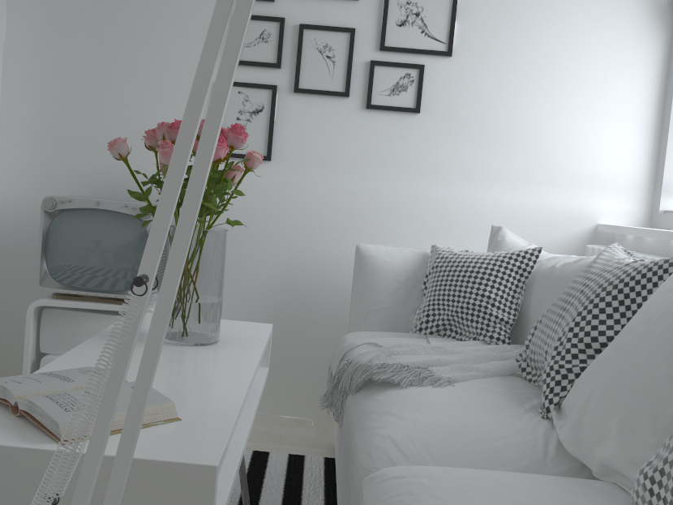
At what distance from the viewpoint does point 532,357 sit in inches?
82.4

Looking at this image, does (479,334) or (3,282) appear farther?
(3,282)

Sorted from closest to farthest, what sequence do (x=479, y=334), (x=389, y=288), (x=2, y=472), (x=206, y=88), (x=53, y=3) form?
(x=206, y=88), (x=2, y=472), (x=479, y=334), (x=389, y=288), (x=53, y=3)

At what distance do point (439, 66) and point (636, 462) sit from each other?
1964 millimetres

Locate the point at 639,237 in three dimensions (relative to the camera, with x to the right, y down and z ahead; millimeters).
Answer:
(1136, -59, 2753)

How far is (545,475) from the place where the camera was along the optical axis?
1415 mm

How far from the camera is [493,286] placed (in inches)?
94.5

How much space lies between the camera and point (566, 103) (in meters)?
2.93

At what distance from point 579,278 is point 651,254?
1.78ft

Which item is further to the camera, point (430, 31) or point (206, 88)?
point (430, 31)

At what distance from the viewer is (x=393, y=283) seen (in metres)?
2.67

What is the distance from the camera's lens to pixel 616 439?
4.48 feet

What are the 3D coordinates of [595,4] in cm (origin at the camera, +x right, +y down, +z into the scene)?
(103, -99, 290)

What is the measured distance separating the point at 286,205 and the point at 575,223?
3.87ft

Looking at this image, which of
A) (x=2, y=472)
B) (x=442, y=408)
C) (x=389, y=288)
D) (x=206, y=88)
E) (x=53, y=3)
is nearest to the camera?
(x=206, y=88)

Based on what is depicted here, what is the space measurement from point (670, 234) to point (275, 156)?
1.48 m

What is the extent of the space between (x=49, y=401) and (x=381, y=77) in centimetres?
207

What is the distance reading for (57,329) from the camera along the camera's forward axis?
2.60m

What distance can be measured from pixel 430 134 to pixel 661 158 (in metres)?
0.92

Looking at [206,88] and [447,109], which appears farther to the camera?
[447,109]

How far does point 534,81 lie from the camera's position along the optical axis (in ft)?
9.59

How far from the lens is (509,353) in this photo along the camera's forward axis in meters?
2.20

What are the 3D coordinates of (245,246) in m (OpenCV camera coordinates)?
(-0.38, -0.02, 2.96)
